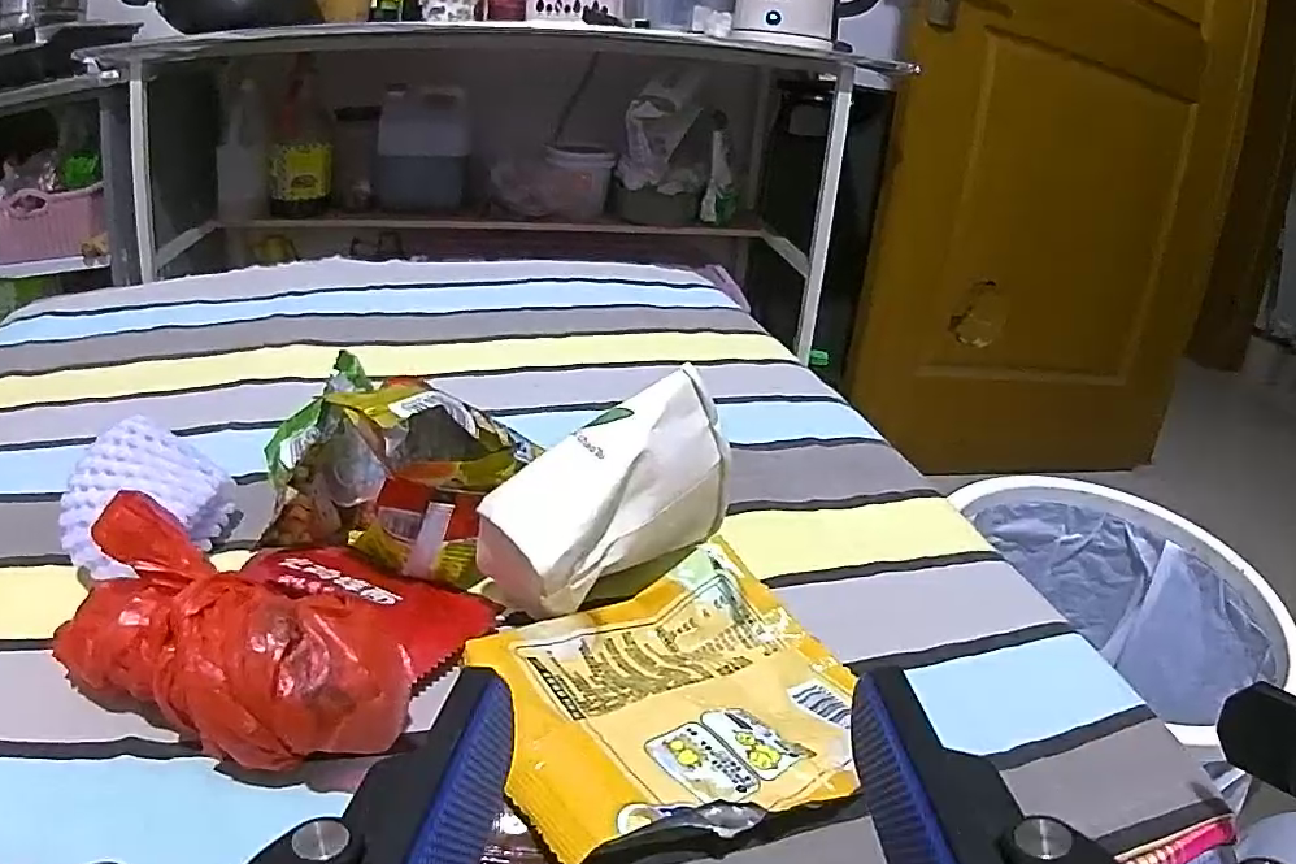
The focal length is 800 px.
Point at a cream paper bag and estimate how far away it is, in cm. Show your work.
Pixel: (608, 489)
Edges: (490, 580), (721, 433)
Size in pixels = sqrt((721 - 490)^2 + (580 - 433)^2) = 274 px
Physical size ≈ 9.0 cm
Depth = focal length * physical size / size in pixels = 800 * 9.0 / 274 = 26.3 cm
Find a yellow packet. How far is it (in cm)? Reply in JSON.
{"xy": [673, 710], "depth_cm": 21.7}
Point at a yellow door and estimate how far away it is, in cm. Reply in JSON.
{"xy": [1075, 21], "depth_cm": 106.8}
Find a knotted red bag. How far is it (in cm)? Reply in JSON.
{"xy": [244, 658], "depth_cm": 17.5}
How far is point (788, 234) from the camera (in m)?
1.324
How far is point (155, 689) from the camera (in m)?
0.176
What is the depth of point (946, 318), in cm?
131.4
